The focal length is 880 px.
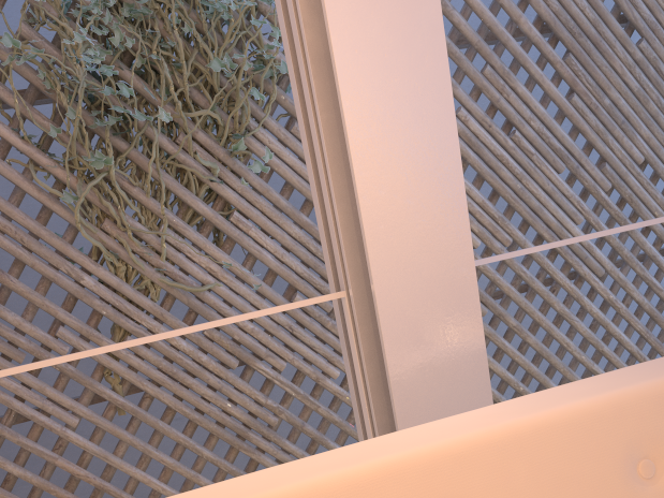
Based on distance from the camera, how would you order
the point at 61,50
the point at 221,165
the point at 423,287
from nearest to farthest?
the point at 423,287 < the point at 61,50 < the point at 221,165

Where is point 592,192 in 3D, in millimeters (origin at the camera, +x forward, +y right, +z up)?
(3445, 913, 175)

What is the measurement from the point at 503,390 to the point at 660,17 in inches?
52.7

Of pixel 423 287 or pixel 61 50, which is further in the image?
pixel 61 50

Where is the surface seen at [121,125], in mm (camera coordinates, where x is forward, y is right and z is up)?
(2724, -567, 301)

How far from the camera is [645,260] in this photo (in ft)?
11.9

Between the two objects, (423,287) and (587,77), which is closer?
(423,287)

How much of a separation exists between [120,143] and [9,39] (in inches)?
13.4

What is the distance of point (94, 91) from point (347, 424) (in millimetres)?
1150

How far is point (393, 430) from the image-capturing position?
1297mm

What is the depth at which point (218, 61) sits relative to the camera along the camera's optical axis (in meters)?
2.80

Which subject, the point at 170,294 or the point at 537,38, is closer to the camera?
the point at 170,294

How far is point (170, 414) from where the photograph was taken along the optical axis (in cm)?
272

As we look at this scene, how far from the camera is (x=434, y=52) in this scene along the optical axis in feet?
4.15

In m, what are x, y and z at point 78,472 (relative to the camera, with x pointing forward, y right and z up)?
(2.52, -0.73, -0.60)

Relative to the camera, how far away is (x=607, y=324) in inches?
135

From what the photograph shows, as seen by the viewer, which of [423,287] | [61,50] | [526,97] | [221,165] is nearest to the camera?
[423,287]

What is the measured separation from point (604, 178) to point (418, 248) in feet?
7.81

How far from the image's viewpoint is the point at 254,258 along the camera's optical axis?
114 inches

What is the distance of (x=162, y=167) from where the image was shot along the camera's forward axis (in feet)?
9.09

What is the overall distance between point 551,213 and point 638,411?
251cm

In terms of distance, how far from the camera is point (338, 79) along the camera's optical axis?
122 centimetres

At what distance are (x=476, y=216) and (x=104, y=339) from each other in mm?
1314
